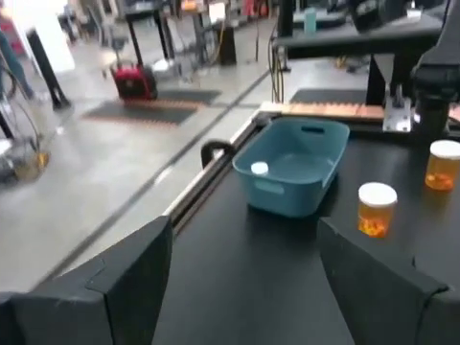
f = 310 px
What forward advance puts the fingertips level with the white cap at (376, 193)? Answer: Approx. 10.9 inches.
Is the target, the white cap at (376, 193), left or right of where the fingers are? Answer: Right.
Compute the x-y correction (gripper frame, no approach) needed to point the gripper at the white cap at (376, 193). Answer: 7.7 inches right and 4.1 inches down.
